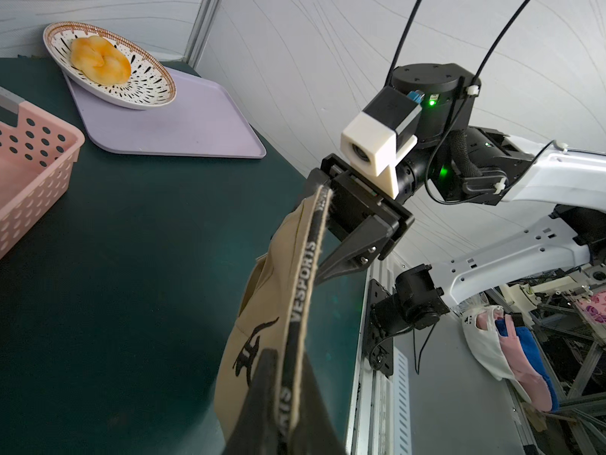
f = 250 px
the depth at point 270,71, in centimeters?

67.5 cm

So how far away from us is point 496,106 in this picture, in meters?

0.583 m

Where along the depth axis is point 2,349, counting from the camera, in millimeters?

198 mm

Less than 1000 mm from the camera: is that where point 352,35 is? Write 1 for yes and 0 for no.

1

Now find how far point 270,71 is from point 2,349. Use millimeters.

705 mm

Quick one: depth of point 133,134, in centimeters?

40.8 cm

